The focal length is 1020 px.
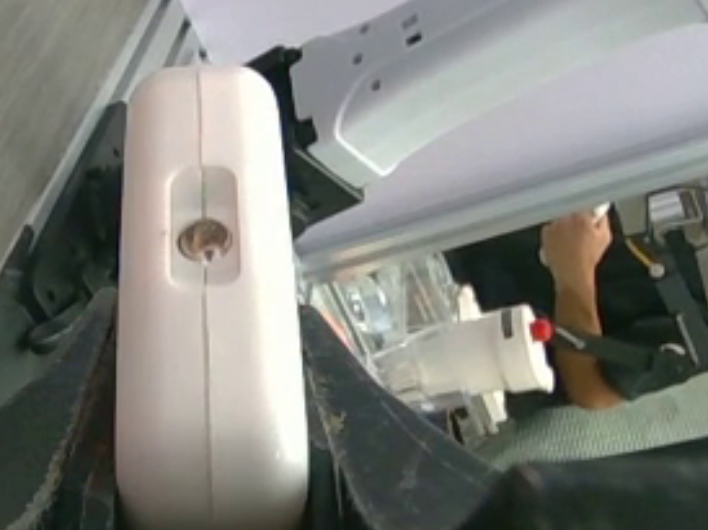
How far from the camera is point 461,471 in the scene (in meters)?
0.09

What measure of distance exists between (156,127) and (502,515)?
6.7 cm

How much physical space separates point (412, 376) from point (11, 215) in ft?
2.17

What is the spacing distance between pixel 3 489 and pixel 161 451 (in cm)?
1.3

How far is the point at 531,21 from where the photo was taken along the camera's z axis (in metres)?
0.43

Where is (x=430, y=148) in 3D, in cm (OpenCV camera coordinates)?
(6.2, -9.8, 85.4)

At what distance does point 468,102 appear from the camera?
0.47 meters

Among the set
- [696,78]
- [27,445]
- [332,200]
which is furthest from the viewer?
[696,78]

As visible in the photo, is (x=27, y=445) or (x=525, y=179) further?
(x=525, y=179)

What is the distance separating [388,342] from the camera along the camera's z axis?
1.10 m

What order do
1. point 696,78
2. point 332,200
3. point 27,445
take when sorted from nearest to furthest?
point 27,445 → point 332,200 → point 696,78

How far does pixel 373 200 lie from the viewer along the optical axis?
0.88m

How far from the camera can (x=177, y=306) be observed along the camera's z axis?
9.0 centimetres

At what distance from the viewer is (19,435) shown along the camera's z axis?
0.301ft

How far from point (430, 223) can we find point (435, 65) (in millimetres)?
427

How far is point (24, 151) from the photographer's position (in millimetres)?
502

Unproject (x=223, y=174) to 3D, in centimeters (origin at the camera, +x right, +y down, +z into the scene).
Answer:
(-1.3, -0.9, 9.7)

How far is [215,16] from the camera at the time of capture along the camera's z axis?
2.647 feet

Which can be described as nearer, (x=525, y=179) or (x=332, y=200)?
(x=332, y=200)

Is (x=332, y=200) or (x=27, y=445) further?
(x=332, y=200)

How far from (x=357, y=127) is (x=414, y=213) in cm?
42.0

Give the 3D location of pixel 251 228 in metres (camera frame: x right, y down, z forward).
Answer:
(-0.010, -0.003, 0.095)

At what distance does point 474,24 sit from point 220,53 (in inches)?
16.75
